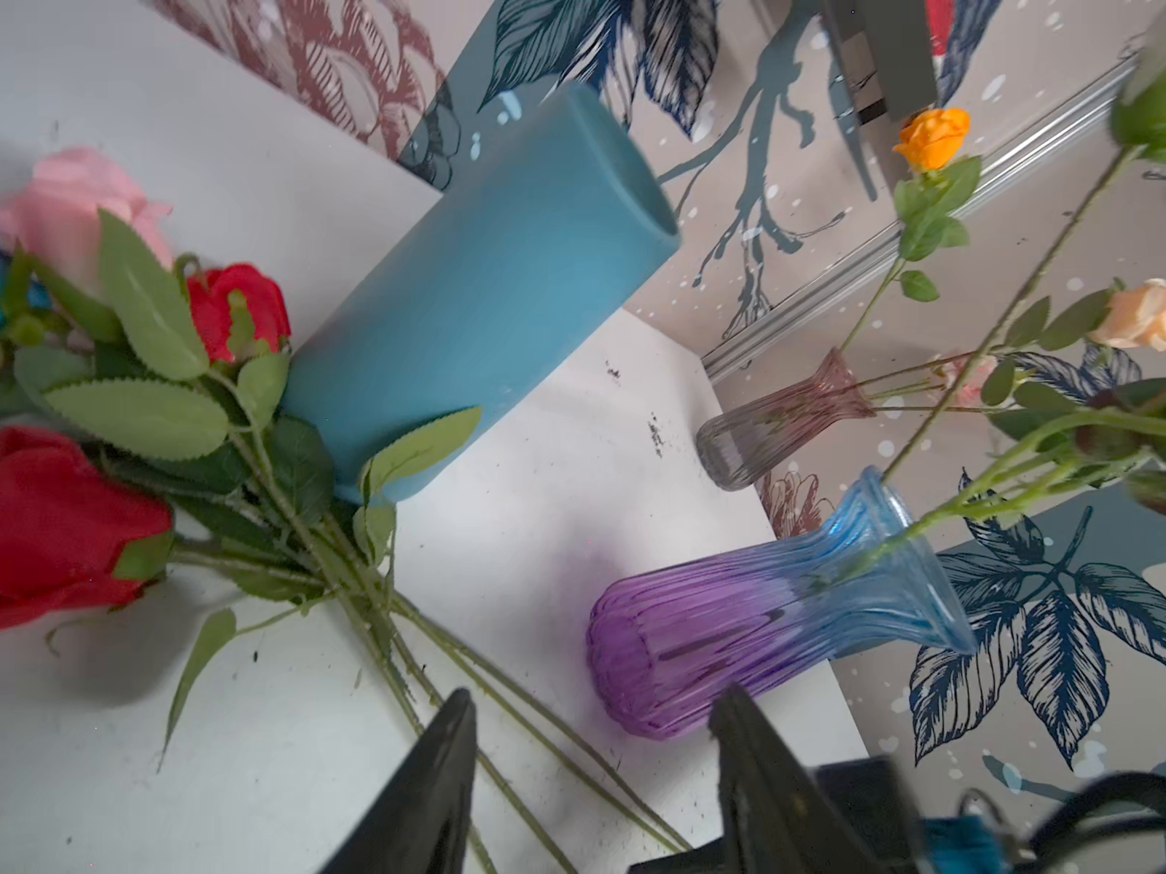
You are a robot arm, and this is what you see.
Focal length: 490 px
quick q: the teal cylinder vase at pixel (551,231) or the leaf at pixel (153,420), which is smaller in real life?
The leaf
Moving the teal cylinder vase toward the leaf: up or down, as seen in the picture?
Down
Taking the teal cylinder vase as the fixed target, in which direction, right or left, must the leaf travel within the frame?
Right
